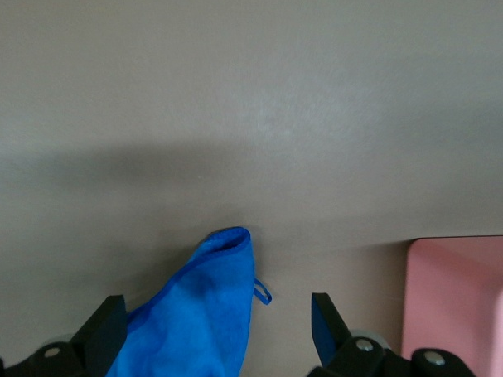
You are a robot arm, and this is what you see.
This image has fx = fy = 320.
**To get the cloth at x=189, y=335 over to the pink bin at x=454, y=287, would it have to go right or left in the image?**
Right

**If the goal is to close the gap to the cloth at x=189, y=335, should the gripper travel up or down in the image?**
Down

